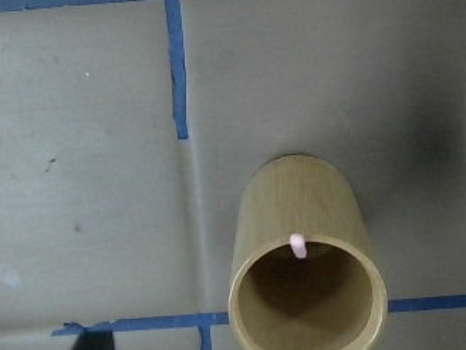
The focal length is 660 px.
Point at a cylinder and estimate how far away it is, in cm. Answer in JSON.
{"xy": [307, 315], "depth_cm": 39.5}
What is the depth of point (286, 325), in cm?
38.2
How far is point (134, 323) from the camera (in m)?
0.48
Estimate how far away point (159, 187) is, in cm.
45.8
